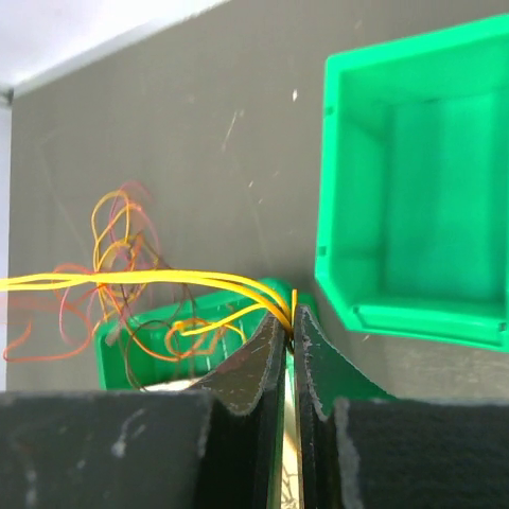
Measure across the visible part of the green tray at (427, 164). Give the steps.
True span ≈ 18.1 cm
Opposite edges: (422, 337), (431, 33)
Span in the image = √((431 − 422)² + (337 − 33)²) = 304 px
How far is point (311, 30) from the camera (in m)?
0.365
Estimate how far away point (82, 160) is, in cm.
55.6
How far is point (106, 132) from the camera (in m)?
0.528
